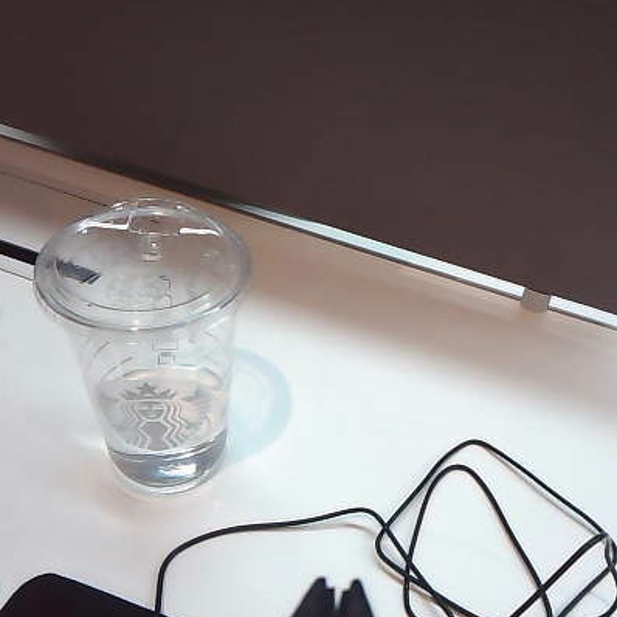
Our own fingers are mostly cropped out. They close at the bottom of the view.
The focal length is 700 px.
What about the cup at (x=144, y=279), within 0.14m of the jaw tips?
=> no
